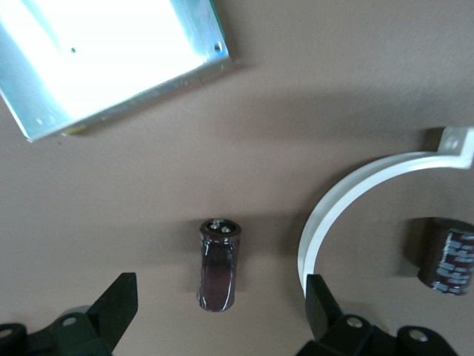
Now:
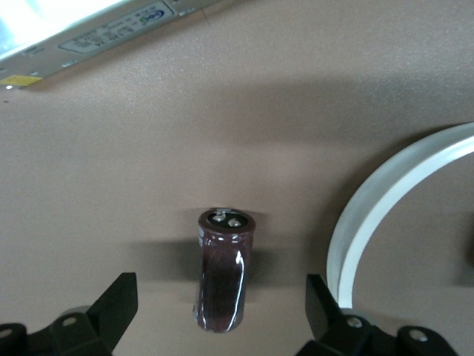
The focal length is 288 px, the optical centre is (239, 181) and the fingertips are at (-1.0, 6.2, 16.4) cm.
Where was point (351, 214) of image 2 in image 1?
[313, 218]
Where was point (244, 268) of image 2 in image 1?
[233, 262]
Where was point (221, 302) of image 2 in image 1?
[216, 289]
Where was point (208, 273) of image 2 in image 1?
[206, 267]
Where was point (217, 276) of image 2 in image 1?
[213, 269]
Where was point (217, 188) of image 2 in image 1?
[213, 204]
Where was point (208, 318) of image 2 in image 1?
[207, 300]
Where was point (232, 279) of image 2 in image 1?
[225, 271]
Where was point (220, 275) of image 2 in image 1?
[215, 268]
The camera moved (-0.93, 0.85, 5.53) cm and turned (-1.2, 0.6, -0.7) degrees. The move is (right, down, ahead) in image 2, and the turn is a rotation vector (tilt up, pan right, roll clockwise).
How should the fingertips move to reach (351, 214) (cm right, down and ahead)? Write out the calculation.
In image 1: (313, 218)
Lens distortion: small
With the camera's turn undone = (313, 218) rotated by (1.2, -0.6, 0.7) degrees = (309, 213)
Shift in x = 309 - 351 = -42 px
Pixels from centre = 309 - 239 = 70 px
Depth = (focal length * move right - pixels from centre * move ahead) / shift = (288 * (-0.93) - 70 * 5.53) / (-42) = (-267.84 - 387.1) / (-42) = -654.94 / (-42) = 15.6 cm
Right of the camera = (x - centre x) * depth / focal length = (351 - 239) * 15.6 / 288 = 6.1 cm
Down from the camera = (y - centre y) * depth / focal length = (214 - 181) * 15.6 / 288 = 1.8 cm
From the fingertips = (right, down, depth) - fingertips = (6.1, 1.8, 15.6) - (-1.0, 6.2, 16.4) = (7.1, -4.4, -0.8) cm
If I closed now, would that point be between the fingertips? no
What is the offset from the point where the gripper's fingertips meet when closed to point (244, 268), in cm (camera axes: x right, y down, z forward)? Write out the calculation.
In image 1: (233, 262)
Lens distortion: small
With the camera's turn undone = (233, 262) rotated by (1.2, -0.6, 0.7) degrees = (229, 255)
Shift in x = 229 - 244 = -15 px
Pixels from centre = 229 - 239 = -10 px
Depth = (focal length * move right - pixels from centre * move ahead) / shift = (288 * (-0.93) - (-10) * 5.53) / (-15) = (-267.84 - (-55.3)) / (-15) = -212.54 / (-15) = 14.2 cm
Right of the camera = (x - centre x) * depth / focal length = (244 - 239) * 14.2 / 288 = 0.2 cm
Down from the camera = (y - centre y) * depth / focal length = (268 - 181) * 14.2 / 288 = 4.3 cm
From the fingertips = (right, down, depth) - fingertips = (0.2, 4.3, 14.2) - (-1.0, 6.2, 16.4) = (1.2, -1.9, -2.2) cm
If I closed now, would that point be between the fingertips? no
